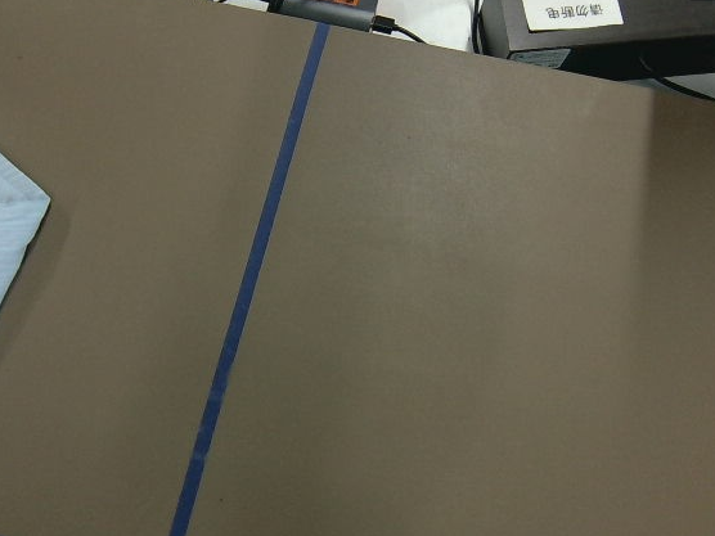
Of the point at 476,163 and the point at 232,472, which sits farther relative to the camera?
the point at 476,163

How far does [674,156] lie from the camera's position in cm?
43.3

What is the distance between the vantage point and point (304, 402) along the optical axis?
1.274 feet

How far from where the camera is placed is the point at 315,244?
16.19 inches

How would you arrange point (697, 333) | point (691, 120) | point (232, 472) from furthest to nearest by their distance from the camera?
1. point (691, 120)
2. point (697, 333)
3. point (232, 472)

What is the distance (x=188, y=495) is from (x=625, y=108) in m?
0.405

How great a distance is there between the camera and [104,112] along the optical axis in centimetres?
42.8

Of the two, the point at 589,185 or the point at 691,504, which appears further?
the point at 589,185

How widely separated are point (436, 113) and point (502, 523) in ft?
0.920

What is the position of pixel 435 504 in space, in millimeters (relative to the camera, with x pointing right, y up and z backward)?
(48, -148, -378)

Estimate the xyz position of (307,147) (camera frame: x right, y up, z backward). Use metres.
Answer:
(-0.036, 0.087, -0.426)

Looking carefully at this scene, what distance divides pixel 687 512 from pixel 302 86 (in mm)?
383

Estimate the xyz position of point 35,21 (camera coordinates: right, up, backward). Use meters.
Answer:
(-0.246, 0.189, -0.443)

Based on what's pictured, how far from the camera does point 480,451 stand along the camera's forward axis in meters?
0.385

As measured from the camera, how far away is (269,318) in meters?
0.399

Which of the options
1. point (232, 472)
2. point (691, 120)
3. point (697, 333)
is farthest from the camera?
point (691, 120)

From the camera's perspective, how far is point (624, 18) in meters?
0.494

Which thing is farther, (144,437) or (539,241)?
(539,241)

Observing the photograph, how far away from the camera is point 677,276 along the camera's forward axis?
1.358 ft

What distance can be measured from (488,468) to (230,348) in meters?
0.182

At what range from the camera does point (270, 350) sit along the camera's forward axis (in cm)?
39.5

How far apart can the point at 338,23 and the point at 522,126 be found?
0.676ft

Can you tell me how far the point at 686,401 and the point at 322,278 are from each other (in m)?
0.252
